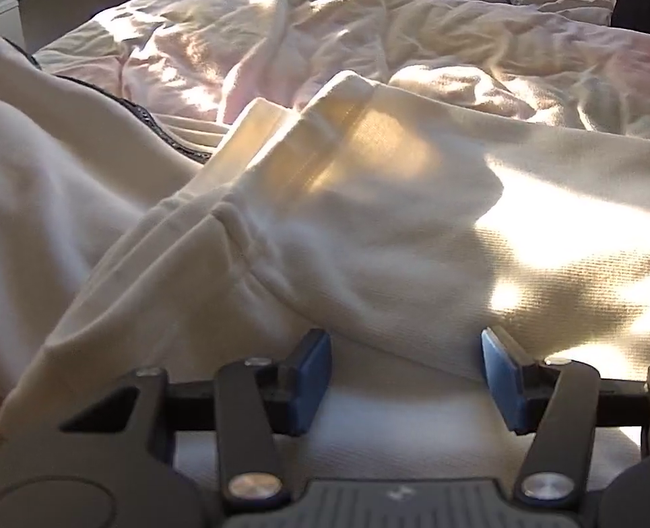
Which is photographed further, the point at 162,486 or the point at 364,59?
the point at 364,59

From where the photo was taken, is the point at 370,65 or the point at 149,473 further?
the point at 370,65

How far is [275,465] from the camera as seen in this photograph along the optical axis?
65 mm

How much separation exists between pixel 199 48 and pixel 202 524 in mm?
444

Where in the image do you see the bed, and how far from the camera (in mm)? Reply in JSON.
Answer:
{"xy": [531, 69], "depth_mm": 408}

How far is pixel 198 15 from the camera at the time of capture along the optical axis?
47.7 cm

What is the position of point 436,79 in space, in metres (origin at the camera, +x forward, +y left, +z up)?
(0.390, -0.091, 0.154)

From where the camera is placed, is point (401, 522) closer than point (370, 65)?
Yes

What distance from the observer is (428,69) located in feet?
1.343

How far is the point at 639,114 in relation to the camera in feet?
1.151

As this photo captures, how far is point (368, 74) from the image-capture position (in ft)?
1.314

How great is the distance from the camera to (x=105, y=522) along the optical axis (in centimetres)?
5.3

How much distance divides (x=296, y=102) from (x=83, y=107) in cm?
16.5

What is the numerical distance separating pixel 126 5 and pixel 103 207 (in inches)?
19.04

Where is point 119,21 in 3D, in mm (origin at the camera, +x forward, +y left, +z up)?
(490, 245, 266)

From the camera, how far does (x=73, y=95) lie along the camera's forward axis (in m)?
0.258

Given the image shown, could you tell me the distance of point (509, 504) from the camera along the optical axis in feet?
0.180

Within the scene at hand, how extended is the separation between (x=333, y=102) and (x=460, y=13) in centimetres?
34.5
